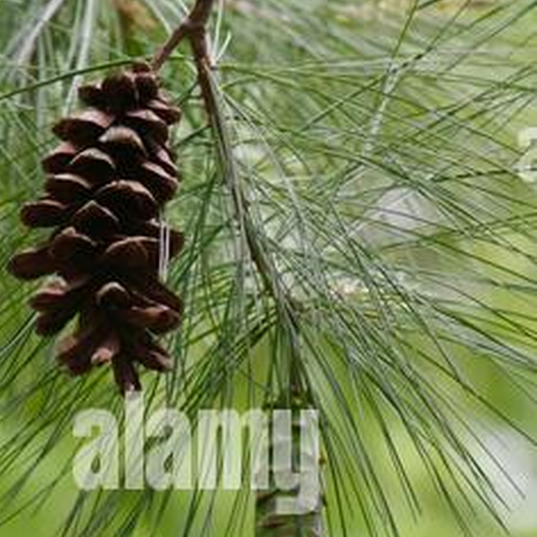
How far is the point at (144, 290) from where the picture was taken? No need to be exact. around 104 centimeters
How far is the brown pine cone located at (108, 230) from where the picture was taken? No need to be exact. around 104 centimeters
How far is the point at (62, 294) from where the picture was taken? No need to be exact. around 103 centimeters
